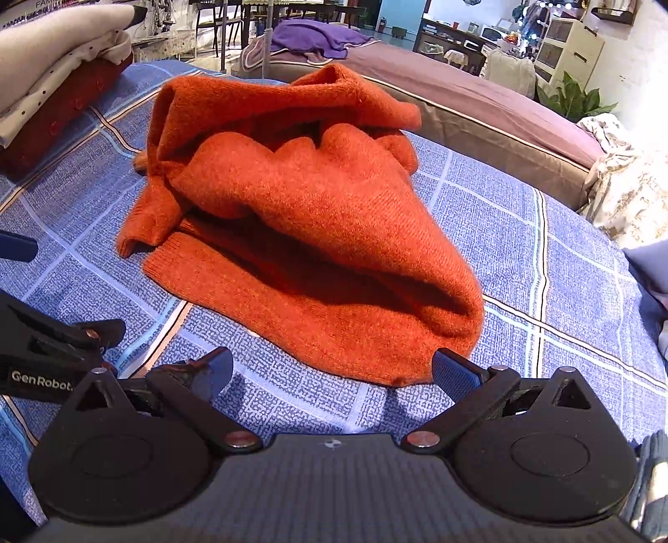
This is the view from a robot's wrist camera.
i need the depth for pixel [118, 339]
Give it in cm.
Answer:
14.1 centimetres
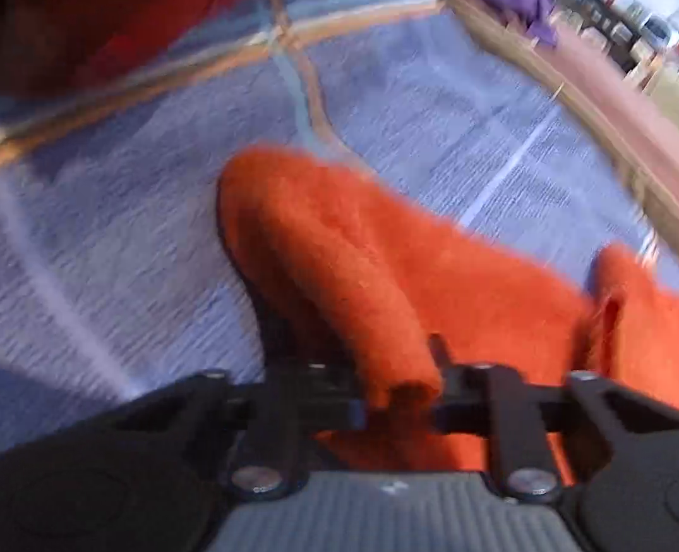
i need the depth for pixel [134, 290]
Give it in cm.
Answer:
14.0 centimetres
